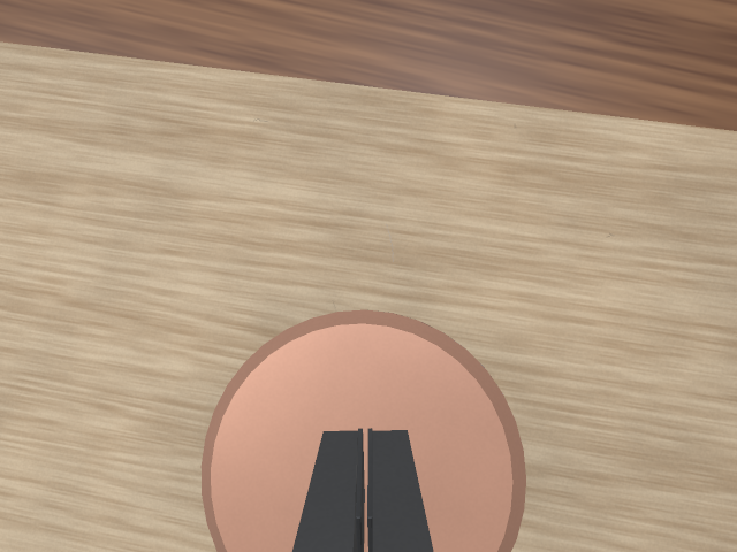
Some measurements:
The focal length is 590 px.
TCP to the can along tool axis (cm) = 3.5
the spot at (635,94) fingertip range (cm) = 15.2
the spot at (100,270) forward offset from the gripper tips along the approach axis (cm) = 9.1
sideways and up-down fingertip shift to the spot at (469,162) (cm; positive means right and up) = 3.3, 3.0
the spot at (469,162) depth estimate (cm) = 19.7
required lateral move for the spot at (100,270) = left
